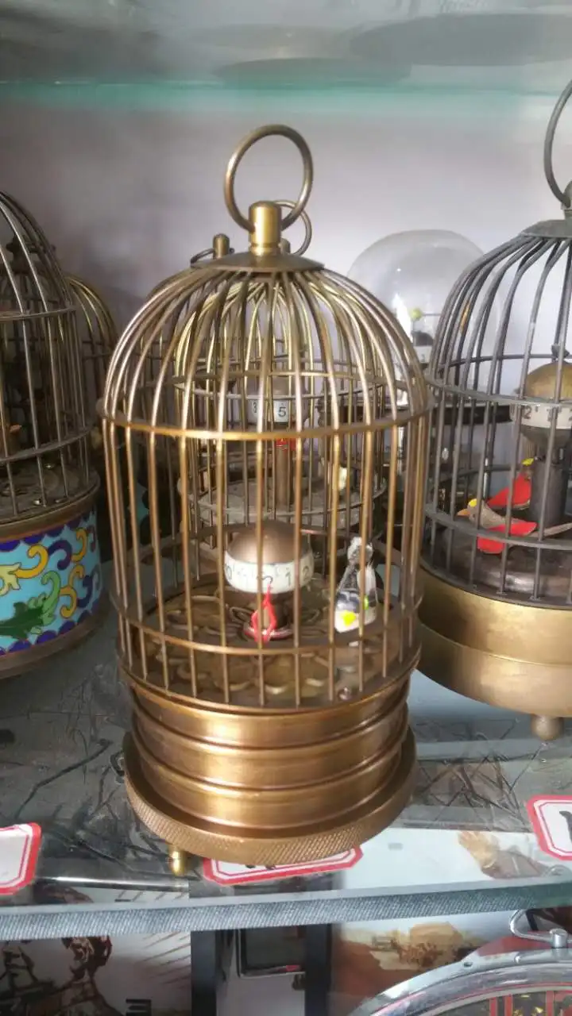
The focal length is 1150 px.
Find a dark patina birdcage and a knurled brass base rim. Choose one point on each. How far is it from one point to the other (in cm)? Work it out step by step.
Dark patina birdcage: at (281, 564), depth: about 30.7 cm
Knurled brass base rim: at (260, 842), depth: about 30.4 cm
Difference across the image: about 7.3 cm
Depth difference = 30.7 - 30.4 = 0.3 cm
Straight-line distance = sqrt(difference across the image^2 + depth difference^2) = sqrt(7.3^2 + 0.3^2) = 7.3 cm
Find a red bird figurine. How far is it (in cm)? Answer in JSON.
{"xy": [495, 526], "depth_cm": 37.0}
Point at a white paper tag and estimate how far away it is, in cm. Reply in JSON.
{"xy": [278, 871], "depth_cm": 33.2}
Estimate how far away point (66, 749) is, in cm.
37.7
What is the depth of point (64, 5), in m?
0.380
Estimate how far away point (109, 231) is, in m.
0.483
